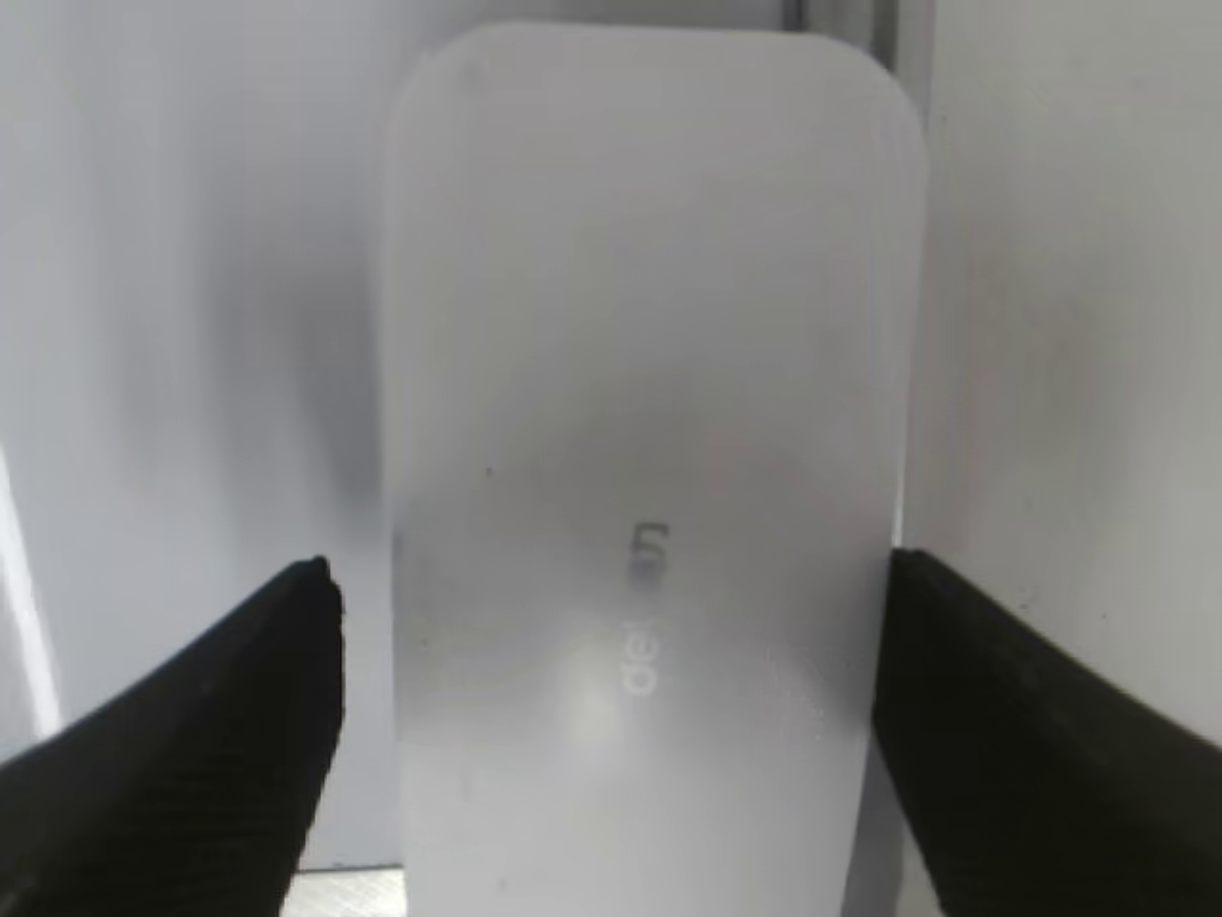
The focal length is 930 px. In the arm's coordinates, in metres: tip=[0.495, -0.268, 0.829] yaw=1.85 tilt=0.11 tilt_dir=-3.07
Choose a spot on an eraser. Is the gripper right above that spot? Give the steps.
Eraser: at (650, 480)
Spot straight below the gripper: (606, 619)
Gap right in the picture ≈ 0.006 m
Gap up in the picture ≈ 0.020 m
Picture right, in the arm's axes = (cos(yaw), sin(yaw)) = (cos(1.85), sin(1.85)) = (-0.276, 0.961)
Picture up, in the arm's axes = (-sin(yaw), cos(yaw)) = (-0.961, -0.276)
Move = gap right × picture right + gap up × picture up = 0.006 × (-0.276, 0.961) + 0.020 × (-0.961, -0.276) = (-0.021, 0.000) m
Goal = tip + move = (0.495, -0.268) + (-0.021, 0.000) = (0.474, -0.268) m
Distance to move = √((-0.021)² + 0.000²) = 0.021 m
Lined up (within 0.02 m)? 0.021 ≥ 0.02, so no
